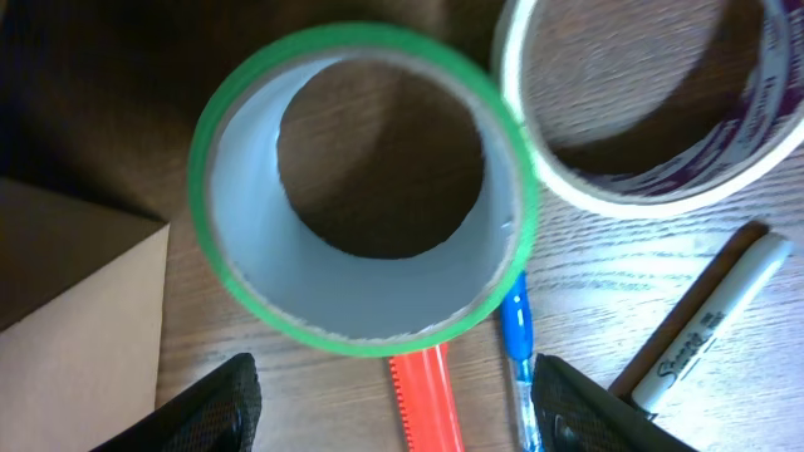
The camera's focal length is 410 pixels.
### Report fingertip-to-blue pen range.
Roughly 8.0 cm.

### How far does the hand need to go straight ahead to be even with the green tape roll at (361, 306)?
Roughly 3.8 cm.

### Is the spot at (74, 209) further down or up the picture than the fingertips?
Up.

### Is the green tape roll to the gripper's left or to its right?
Left.

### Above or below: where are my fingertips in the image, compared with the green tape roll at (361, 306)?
Below.

